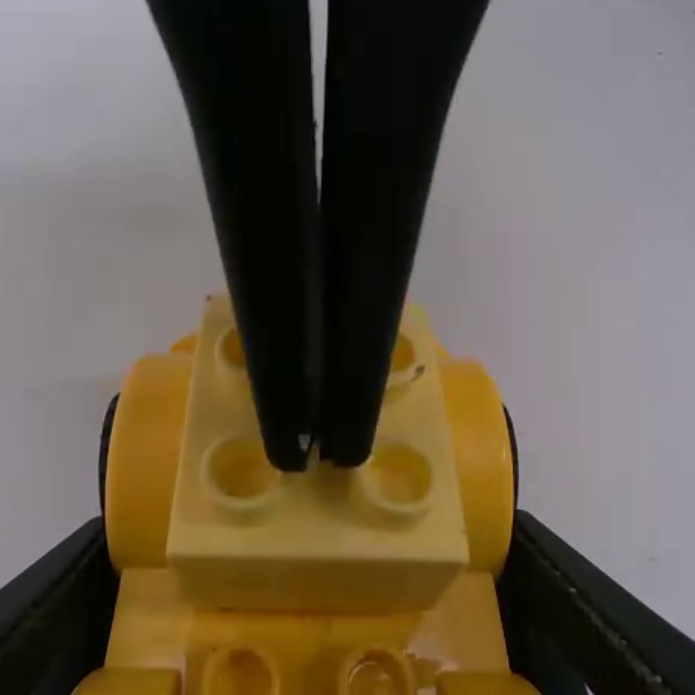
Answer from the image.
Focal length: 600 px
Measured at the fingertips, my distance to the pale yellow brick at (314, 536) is 38 mm.
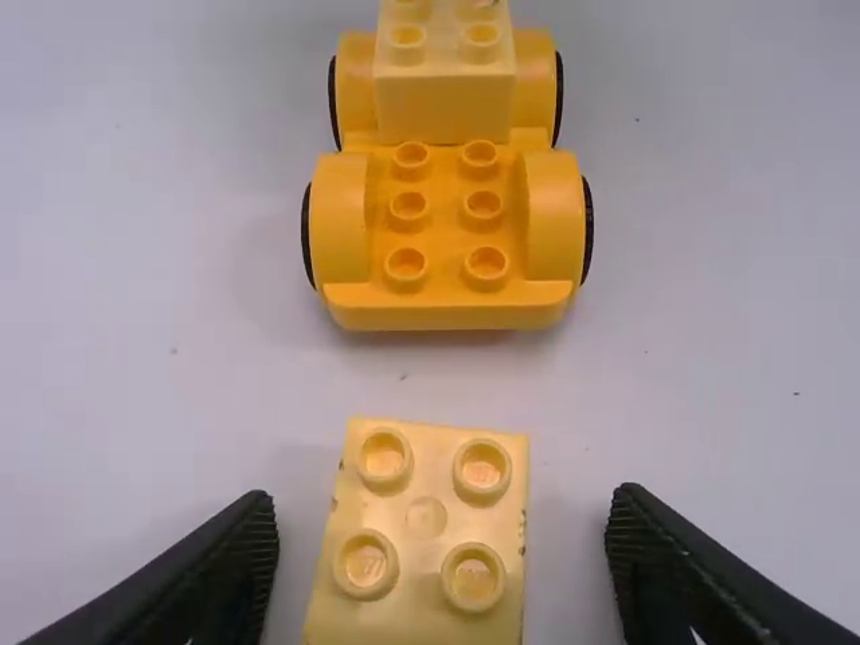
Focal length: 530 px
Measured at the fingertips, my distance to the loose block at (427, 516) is 13 mm.
